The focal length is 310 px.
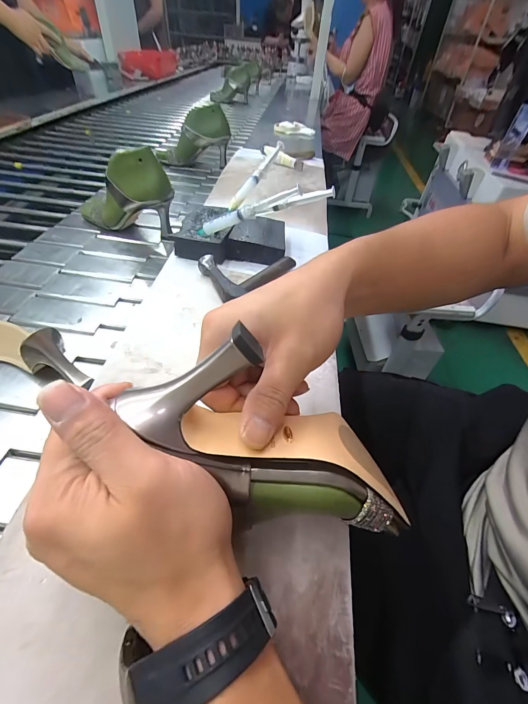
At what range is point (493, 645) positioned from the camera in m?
0.25

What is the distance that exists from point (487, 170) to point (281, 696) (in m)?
1.67

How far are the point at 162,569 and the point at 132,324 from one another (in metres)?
0.37

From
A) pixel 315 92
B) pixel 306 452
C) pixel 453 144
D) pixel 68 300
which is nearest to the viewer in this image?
pixel 306 452

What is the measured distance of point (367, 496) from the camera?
186mm

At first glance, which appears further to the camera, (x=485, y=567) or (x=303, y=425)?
(x=485, y=567)

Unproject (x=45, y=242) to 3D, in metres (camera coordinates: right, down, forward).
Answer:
(-0.411, -0.206, 0.585)

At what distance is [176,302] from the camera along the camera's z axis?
1.450ft

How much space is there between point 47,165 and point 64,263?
59.9 cm

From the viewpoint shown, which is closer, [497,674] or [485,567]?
[497,674]

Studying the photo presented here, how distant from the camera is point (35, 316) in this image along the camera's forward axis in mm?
447

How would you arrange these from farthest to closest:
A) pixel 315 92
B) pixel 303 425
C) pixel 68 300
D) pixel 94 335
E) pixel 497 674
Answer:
1. pixel 315 92
2. pixel 68 300
3. pixel 94 335
4. pixel 497 674
5. pixel 303 425

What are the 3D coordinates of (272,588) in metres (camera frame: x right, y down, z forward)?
(0.006, 0.162, 0.213)

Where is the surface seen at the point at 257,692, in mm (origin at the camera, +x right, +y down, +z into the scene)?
(-3, 139, 127)

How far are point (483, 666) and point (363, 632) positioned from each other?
0.12 meters

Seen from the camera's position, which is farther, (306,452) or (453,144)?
(453,144)

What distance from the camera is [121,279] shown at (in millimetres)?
528

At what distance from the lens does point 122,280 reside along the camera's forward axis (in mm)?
528

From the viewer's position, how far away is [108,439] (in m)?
0.14

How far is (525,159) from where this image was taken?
127.5 centimetres

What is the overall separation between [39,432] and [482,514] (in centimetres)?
47.8

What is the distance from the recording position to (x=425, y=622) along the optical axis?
323 mm

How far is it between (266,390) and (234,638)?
0.371 ft
